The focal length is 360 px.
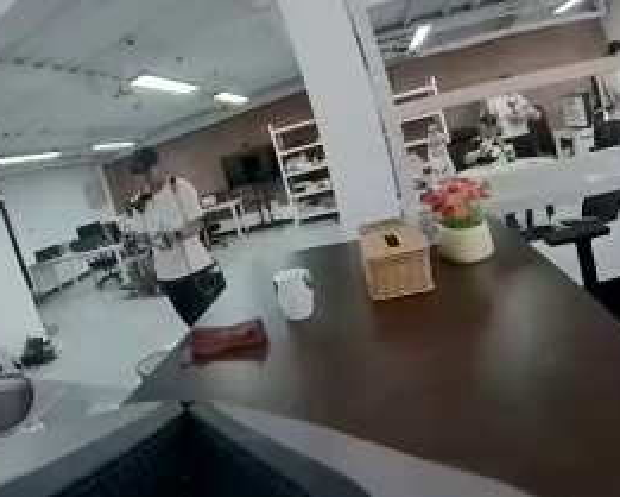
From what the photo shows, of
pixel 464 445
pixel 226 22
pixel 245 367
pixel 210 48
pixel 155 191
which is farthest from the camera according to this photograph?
pixel 210 48

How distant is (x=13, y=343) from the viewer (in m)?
2.773

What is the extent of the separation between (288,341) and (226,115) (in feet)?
15.960

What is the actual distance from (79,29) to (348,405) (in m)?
3.026

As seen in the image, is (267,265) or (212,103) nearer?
(267,265)

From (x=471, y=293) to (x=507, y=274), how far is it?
100 mm

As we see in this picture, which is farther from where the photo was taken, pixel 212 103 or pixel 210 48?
pixel 212 103

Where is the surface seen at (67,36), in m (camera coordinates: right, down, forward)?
(-1.774, -1.691, 2.070)

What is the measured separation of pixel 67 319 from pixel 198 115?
11.356 feet

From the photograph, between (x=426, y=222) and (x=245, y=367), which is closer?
(x=245, y=367)

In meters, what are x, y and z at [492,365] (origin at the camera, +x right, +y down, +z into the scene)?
(0.255, 0.156, 0.488)

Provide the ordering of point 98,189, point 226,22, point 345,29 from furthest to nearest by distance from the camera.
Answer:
point 98,189
point 226,22
point 345,29

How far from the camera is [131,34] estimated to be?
253.0 cm

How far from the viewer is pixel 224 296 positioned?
963mm

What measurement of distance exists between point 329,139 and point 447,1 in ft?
2.789

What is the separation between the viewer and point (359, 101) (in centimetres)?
118.1

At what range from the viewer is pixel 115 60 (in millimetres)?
2887

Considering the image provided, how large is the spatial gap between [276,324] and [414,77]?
521.1cm

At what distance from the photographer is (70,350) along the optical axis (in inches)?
117.97

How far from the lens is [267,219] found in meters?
5.417

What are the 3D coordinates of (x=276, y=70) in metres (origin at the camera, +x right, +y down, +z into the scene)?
(-0.358, -2.442, 4.629)

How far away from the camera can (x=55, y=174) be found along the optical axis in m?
4.236

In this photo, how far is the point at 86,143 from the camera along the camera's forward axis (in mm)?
4050
